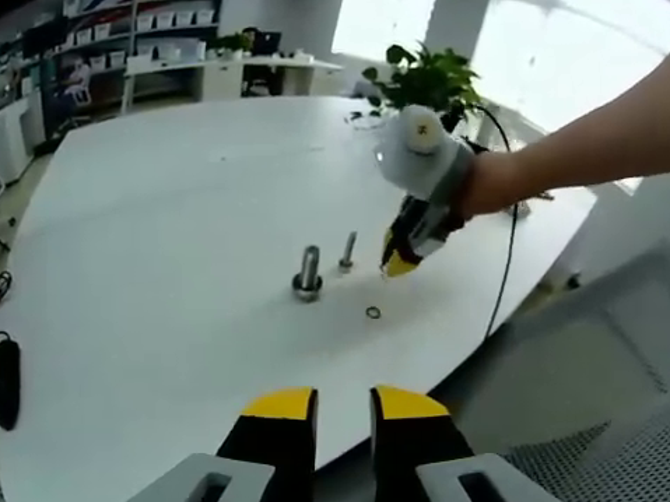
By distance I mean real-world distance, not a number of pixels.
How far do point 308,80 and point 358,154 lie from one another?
2779 millimetres

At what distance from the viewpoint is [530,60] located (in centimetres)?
173.7

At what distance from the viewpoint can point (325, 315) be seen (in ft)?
1.103

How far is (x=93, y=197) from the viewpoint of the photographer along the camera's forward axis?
0.423 meters

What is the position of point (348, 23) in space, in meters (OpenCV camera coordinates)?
(0.173, -3.139, 3.203)

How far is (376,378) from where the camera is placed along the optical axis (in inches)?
11.20

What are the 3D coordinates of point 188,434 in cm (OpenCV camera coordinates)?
(-13.1, 16.1, 20.3)

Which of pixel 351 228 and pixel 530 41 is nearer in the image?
pixel 351 228

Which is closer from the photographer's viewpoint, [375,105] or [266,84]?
[375,105]

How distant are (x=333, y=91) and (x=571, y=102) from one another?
2.533 metres

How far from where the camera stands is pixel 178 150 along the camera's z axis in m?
0.612

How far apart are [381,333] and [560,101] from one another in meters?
2.636

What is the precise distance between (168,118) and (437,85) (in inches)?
34.93

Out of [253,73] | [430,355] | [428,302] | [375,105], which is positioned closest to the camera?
[430,355]

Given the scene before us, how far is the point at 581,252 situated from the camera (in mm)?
1679

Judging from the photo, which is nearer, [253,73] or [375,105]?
[375,105]

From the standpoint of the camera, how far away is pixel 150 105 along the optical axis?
3.301 metres

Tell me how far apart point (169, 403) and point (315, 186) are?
17.72 inches

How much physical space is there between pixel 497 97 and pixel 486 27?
72.4cm

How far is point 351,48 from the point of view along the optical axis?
10.986ft

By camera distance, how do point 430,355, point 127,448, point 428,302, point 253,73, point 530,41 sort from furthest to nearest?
point 253,73, point 530,41, point 428,302, point 430,355, point 127,448

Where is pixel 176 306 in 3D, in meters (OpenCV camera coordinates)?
(-0.182, 0.063, 0.303)

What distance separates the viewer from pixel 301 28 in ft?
12.654
